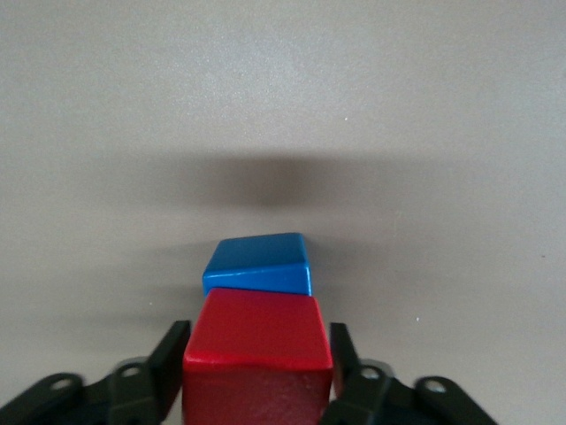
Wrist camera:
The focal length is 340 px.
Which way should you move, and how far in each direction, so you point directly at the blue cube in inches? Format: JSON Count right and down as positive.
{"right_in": 0.0, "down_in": -1.4}
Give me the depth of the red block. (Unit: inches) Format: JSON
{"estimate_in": 4.6}
